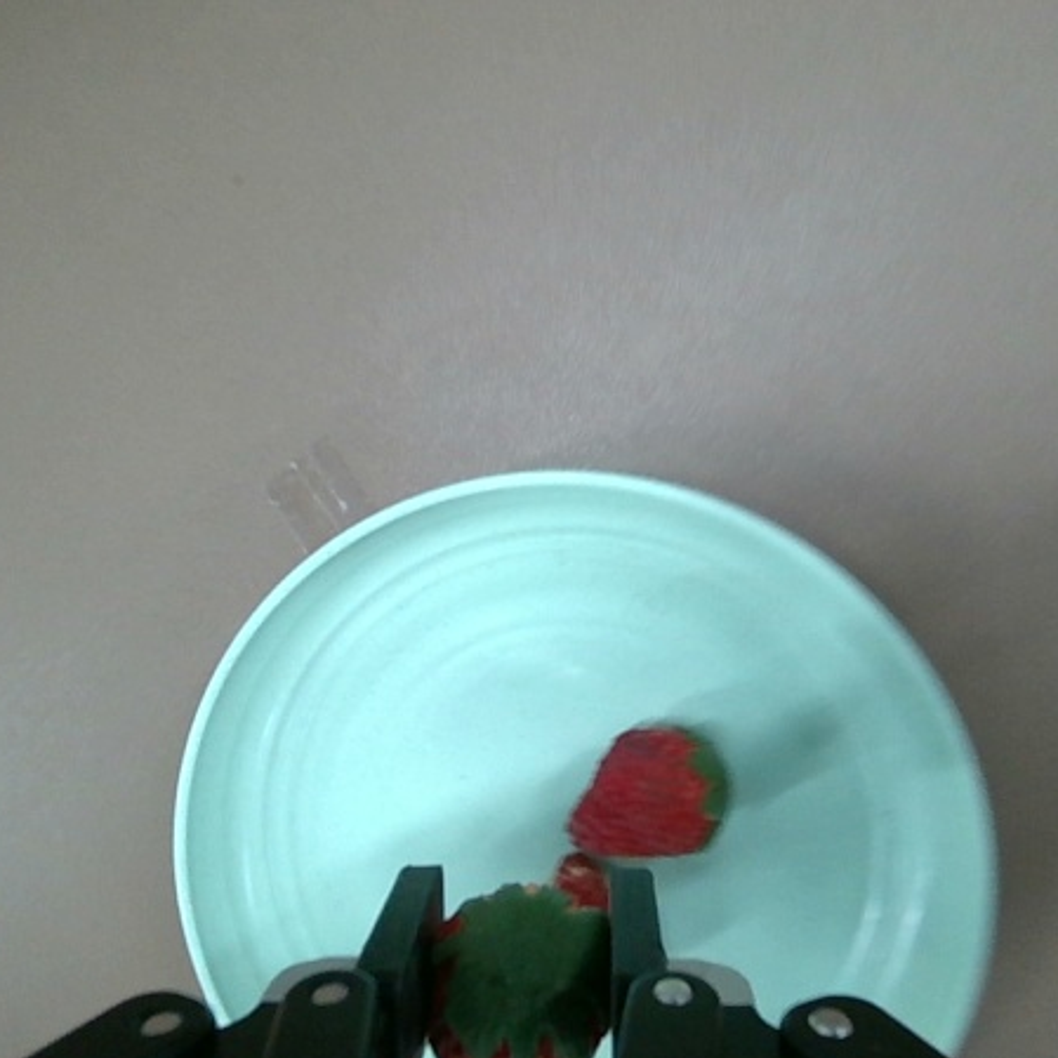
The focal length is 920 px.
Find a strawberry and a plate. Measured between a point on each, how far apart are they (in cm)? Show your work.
Strawberry: at (658, 795), depth ~ 20.8 cm
Plate: at (418, 705), depth ~ 23.8 cm
Gap in the image plane ~ 6.2 cm
Depth gap = 23.8 - 20.8 = 3.0 cm
Straight-line distance = sqrt(gap in the image plane**2 + depth gap**2) = sqrt(6.2**2 + 3.0**2) = 6.9 cm
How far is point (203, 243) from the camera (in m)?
0.238
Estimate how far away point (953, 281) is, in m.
0.217
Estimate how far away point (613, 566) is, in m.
0.225
